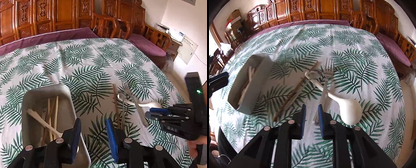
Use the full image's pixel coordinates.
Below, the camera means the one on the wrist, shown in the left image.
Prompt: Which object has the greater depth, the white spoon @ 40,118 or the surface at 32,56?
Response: surface at 32,56

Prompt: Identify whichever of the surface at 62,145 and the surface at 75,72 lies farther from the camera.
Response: surface at 75,72

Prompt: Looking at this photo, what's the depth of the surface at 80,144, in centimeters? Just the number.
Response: 19.4

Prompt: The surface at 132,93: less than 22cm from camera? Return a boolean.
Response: false

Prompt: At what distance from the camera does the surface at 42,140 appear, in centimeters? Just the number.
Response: 17.5

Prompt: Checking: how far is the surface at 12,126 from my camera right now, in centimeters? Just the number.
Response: 17.6

